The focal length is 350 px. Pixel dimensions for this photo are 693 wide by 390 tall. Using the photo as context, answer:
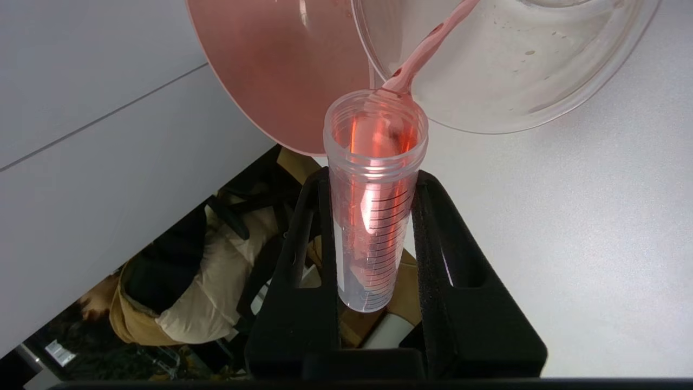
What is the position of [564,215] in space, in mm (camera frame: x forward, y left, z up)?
(237, -152, -16)

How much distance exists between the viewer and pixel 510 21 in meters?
0.187

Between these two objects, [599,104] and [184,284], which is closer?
[599,104]

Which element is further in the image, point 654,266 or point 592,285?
point 592,285

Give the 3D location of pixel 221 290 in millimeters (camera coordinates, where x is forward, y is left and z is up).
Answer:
(1004, 350, -283)

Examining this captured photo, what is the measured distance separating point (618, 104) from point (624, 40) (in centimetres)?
3.3

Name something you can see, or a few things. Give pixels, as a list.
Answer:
- beaker [514,81]
- tube [373,216]
- red stream [427,49]

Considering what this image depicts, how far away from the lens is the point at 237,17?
250mm

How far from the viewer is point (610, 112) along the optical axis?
182 millimetres

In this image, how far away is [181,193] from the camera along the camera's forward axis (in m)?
0.609

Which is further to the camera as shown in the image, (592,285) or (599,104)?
(592,285)

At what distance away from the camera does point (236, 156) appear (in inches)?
27.77

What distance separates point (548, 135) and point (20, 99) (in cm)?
37.3

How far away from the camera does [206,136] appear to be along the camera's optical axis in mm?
539

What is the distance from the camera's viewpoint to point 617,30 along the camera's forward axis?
15.9 centimetres

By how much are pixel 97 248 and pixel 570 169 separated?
596 millimetres

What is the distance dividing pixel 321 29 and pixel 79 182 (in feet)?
1.043

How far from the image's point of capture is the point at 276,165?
4.047 ft
